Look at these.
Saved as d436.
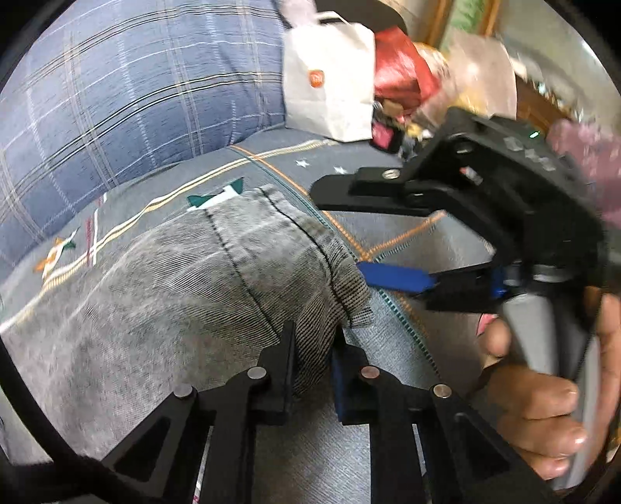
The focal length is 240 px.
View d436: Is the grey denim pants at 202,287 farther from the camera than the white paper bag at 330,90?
No
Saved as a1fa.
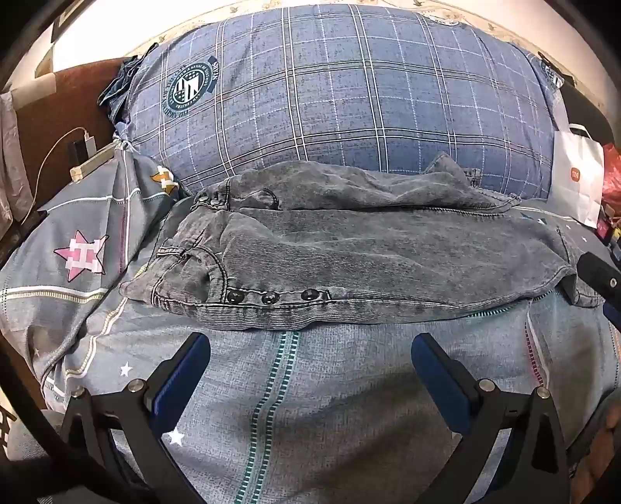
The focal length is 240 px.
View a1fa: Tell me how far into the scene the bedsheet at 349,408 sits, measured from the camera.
It's roughly 5.5 in from the lens.
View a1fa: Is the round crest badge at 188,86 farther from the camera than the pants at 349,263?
Yes
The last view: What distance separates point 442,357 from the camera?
Roughly 3.3 in.
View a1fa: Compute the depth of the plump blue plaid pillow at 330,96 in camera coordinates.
The depth is 14.9 in.
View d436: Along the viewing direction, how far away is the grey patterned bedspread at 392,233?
Somewhere near 9.7 in.
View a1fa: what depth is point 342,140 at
Roughly 16.3 in from the viewpoint.
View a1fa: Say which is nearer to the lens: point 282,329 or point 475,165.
Point 282,329 is in front.
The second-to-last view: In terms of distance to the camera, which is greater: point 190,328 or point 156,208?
Looks like point 156,208.
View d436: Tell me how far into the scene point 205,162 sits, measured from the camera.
11.8 in or so.
